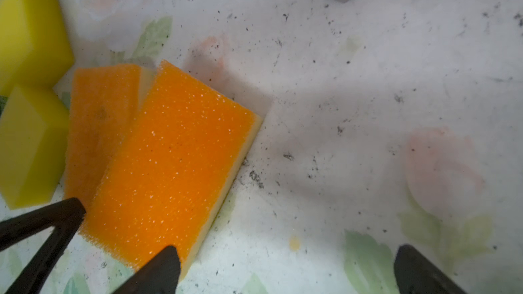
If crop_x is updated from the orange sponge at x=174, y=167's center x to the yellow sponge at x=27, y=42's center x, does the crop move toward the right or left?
left

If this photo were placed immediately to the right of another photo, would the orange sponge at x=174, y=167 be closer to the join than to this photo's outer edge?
yes

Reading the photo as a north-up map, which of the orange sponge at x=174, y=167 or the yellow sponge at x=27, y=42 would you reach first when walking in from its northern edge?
the yellow sponge

